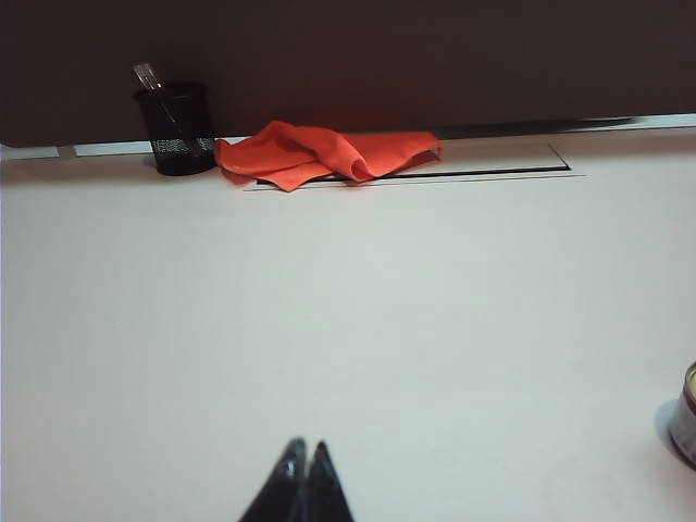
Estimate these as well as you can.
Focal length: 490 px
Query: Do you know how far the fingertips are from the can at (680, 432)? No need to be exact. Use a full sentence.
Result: The can at (680, 432) is located 0.24 meters from the end effector's fingertips.
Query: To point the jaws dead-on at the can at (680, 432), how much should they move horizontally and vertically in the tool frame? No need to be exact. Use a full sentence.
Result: The in-plane displacement from the gripper axis to the can at (680, 432) amounts to 0.17 meters to the right and 0.12 meters down.
